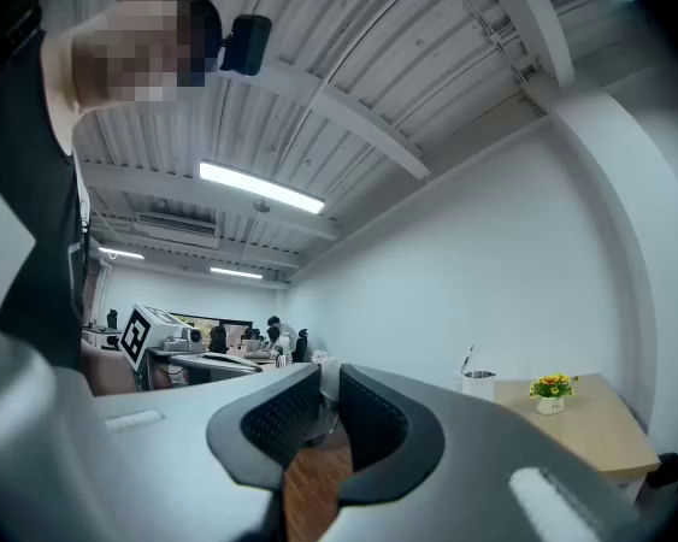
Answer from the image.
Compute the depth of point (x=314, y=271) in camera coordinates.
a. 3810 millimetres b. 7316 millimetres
a
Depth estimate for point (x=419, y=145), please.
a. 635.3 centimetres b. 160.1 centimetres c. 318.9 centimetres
b
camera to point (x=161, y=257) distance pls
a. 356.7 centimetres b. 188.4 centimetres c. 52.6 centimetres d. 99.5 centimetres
a
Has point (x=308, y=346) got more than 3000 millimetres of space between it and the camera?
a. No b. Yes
b
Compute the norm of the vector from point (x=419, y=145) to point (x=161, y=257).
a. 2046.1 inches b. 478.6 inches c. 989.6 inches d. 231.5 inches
d
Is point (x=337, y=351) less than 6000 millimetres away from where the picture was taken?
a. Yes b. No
a
